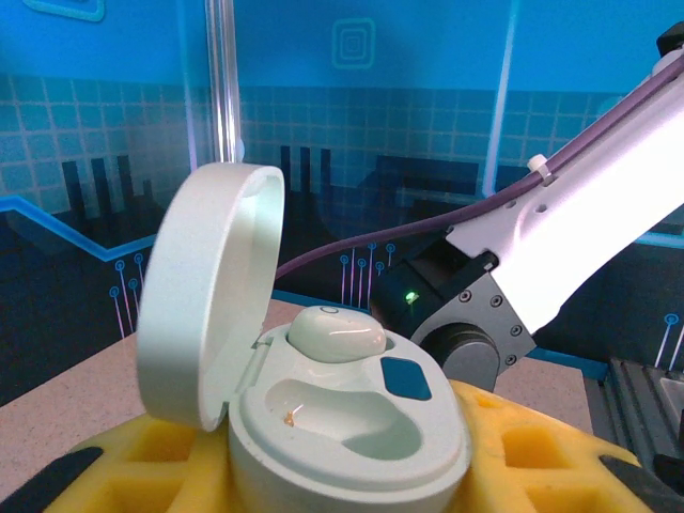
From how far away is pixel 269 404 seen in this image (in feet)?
0.21

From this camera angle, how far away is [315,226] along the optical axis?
2.685 feet

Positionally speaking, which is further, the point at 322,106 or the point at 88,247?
the point at 322,106

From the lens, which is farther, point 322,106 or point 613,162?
point 322,106

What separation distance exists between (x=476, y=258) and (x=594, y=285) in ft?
1.78

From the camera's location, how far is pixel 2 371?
528 mm

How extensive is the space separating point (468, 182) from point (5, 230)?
0.65m

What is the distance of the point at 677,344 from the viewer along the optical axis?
24.30 inches

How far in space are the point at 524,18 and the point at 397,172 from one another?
286mm

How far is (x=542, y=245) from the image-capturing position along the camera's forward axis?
20.0 centimetres

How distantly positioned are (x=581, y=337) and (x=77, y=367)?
78.6 centimetres

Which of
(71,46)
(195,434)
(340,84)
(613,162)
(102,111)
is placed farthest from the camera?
(340,84)

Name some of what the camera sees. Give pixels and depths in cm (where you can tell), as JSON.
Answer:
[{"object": "lid", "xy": [208, 310]}, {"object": "case", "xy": [353, 433], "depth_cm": 6.6}]

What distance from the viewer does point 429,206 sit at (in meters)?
0.71

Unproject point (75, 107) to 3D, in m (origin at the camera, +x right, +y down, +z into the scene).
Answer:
(-0.364, -0.202, 0.561)

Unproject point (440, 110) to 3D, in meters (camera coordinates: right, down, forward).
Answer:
(0.158, -0.231, 0.660)

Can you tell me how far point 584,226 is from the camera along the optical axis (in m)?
0.20

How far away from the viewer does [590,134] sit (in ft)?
0.72
